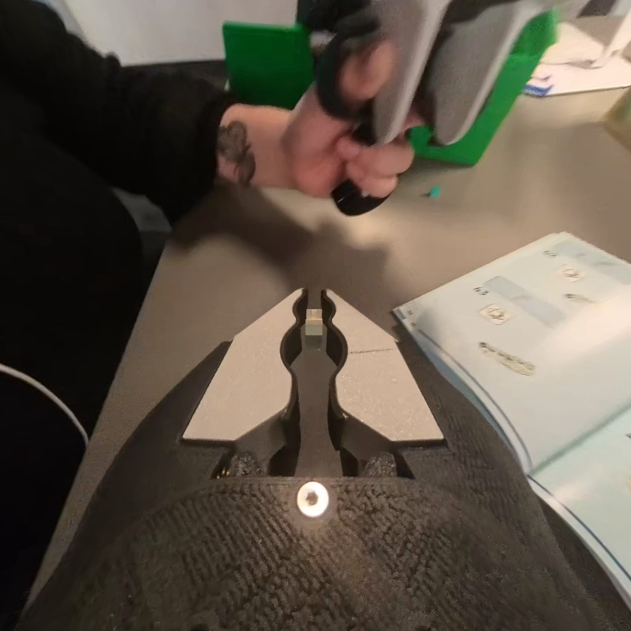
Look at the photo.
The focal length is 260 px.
> distance from camera to the point at [115, 371] in meters?
0.199
> How far off is the point at [96, 270] from whoever took this picture in meters?
0.190
> How far does the point at [115, 371] sit from the point at [441, 5] in meters?
0.266
> I'm trying to figure out how much farther back the point at [441, 5] is than the point at [538, 539]. Any idea in meters?
0.042
